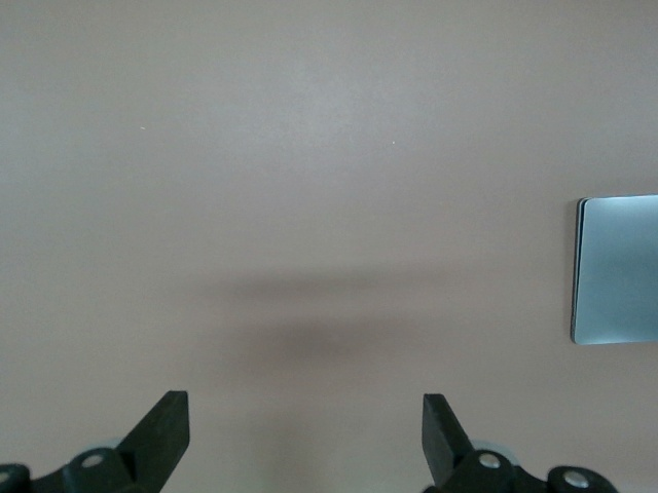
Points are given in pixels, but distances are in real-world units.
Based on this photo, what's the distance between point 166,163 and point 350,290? Approximately 30.0 centimetres
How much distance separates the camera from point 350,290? Approximately 55.6 centimetres
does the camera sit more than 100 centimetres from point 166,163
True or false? False
